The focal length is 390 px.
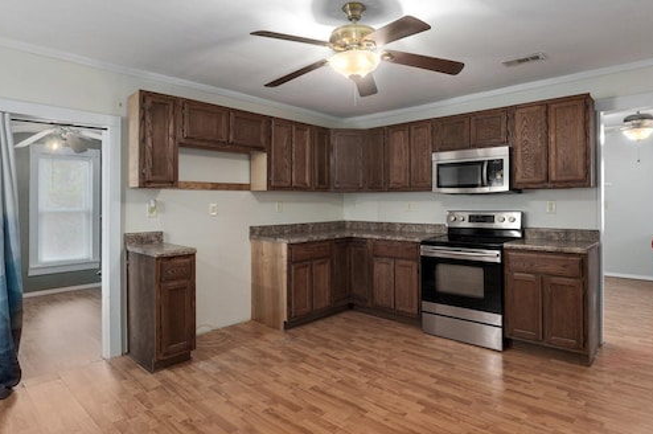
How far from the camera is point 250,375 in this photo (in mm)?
3140

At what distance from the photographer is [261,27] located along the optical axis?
2687 millimetres

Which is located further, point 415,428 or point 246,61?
point 246,61

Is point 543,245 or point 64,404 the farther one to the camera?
point 543,245

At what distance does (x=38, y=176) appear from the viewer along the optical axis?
590cm

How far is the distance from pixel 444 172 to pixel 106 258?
11.2 feet

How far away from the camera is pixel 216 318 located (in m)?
4.22

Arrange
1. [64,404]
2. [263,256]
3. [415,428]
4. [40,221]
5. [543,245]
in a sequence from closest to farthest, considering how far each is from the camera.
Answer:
[415,428]
[64,404]
[543,245]
[263,256]
[40,221]

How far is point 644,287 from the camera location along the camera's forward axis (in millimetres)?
5690

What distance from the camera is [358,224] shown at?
555 cm

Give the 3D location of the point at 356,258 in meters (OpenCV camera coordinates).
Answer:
(0.37, 0.50, 4.72)

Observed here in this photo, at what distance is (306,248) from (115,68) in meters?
2.45

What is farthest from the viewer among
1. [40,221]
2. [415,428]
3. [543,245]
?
[40,221]

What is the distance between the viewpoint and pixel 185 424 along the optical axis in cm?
248

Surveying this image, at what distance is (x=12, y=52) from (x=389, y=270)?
386 cm

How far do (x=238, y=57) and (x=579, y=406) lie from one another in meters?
3.62

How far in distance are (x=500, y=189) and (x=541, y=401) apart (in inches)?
75.7

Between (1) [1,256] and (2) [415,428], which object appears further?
(1) [1,256]

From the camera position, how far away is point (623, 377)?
292 centimetres

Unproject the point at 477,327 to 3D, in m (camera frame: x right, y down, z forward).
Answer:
(1.43, 1.04, 3.61)

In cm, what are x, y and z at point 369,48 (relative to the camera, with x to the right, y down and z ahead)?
(25, -98, 221)

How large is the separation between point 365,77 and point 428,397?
229 centimetres

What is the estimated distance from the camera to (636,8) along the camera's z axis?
2342 mm
